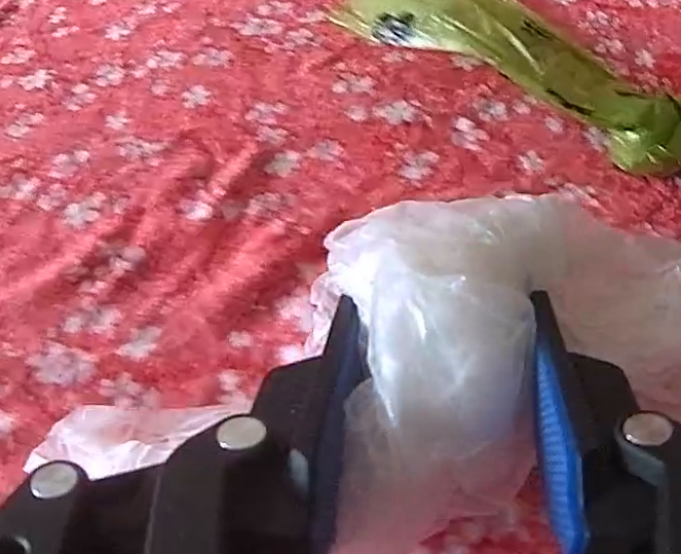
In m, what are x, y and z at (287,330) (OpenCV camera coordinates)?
(-0.013, 0.013, 0.151)

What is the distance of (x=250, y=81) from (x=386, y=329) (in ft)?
0.421

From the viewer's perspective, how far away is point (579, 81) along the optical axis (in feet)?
0.574

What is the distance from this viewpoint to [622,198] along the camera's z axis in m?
0.175

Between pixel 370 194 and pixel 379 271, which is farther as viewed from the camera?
pixel 370 194

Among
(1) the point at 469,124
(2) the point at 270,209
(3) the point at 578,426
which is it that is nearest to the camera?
(3) the point at 578,426

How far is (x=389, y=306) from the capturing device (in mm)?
107

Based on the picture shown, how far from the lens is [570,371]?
9.0cm

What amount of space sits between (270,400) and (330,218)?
0.285 feet

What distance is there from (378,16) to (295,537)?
0.162 m

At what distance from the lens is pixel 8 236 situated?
0.165 metres

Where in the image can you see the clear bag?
[501, 312]

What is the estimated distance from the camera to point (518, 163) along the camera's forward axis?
0.601 feet

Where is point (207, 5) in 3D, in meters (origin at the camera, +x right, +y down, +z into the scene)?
(-0.055, -0.104, 0.230)

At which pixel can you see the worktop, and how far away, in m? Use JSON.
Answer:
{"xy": [39, 158], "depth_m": 0.182}

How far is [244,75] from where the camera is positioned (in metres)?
0.205

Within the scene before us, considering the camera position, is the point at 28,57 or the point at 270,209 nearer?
the point at 270,209

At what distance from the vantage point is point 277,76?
205 millimetres

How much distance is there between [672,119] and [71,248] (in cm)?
17.8
